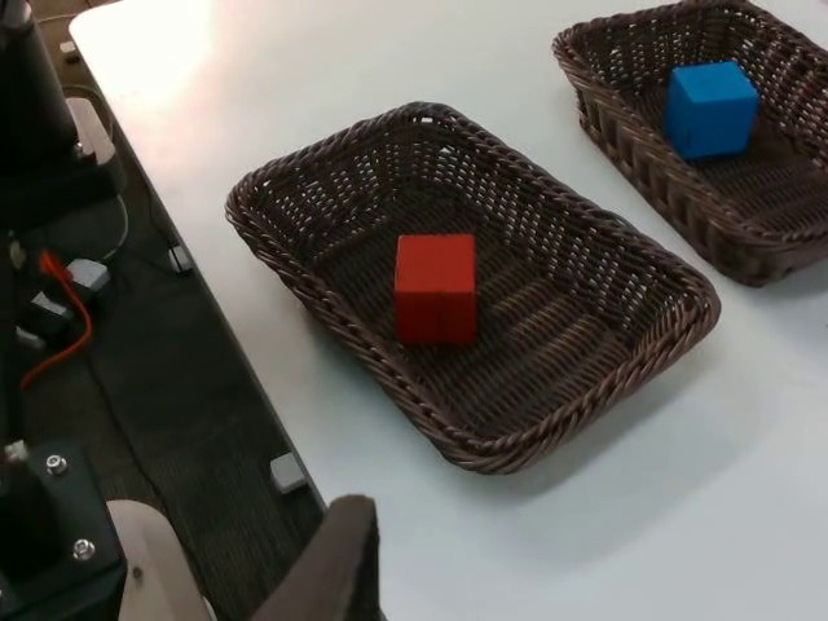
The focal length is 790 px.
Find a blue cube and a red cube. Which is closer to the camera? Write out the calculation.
Blue cube: at (712, 108), depth ≈ 58.4 cm
Red cube: at (437, 287), depth ≈ 46.6 cm
Depths: 46.6 < 58.4
Answer: red cube
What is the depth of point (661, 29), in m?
0.671
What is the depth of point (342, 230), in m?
0.583
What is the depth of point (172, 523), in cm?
127.0
